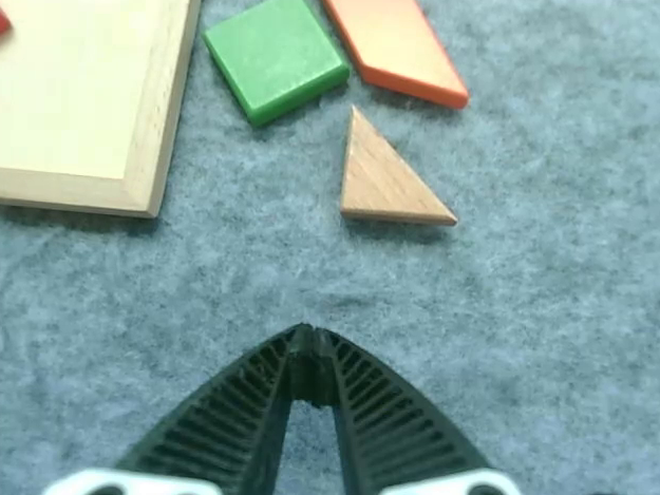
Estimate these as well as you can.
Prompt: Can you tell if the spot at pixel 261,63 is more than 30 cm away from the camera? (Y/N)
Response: N

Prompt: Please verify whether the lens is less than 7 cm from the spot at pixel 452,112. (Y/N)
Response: N

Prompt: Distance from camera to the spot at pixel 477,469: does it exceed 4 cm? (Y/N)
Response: Y

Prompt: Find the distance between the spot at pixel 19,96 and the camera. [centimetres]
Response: 16.1 cm

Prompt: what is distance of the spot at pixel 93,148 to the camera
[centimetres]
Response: 15.6 cm

